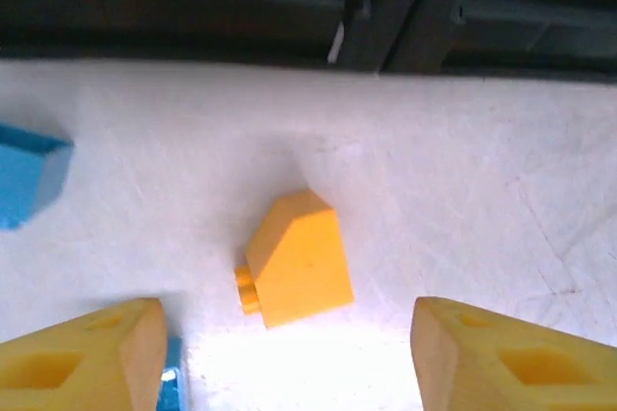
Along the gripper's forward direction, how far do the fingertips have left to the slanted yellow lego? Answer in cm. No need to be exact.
About 4 centimeters
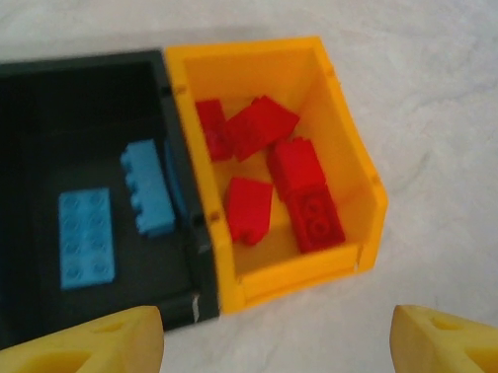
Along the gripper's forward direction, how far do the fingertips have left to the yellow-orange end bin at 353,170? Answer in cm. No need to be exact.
About 19 centimeters
